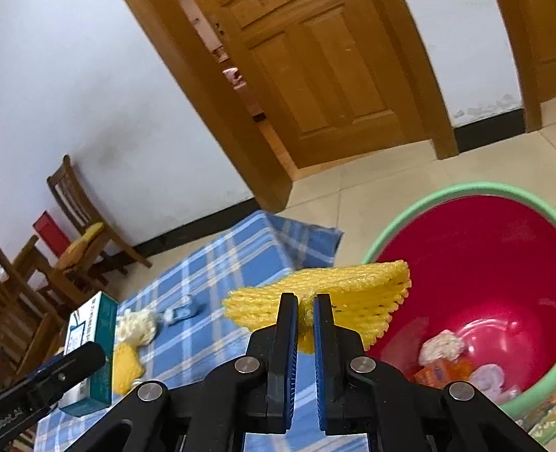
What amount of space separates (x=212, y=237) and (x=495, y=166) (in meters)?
1.47

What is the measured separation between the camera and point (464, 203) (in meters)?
0.29

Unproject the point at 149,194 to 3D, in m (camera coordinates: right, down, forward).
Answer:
(-0.746, -0.176, 1.721)

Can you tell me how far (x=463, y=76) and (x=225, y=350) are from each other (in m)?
1.22

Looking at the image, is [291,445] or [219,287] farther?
[219,287]

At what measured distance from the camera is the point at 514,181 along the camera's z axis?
35.34 inches

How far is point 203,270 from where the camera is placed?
1.469 feet

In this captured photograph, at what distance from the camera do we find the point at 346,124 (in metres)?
1.51

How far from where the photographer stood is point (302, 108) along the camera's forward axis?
1545 millimetres

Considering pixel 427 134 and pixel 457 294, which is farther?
pixel 427 134

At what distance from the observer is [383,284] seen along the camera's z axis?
0.14m

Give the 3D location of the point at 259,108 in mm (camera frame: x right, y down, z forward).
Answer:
(-111, -667, 1709)

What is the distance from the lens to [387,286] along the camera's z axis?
13.8 centimetres

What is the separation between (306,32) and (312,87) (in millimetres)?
282

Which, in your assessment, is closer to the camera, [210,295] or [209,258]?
[210,295]

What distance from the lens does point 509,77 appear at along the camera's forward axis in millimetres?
898

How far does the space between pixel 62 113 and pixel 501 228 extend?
2.01 metres
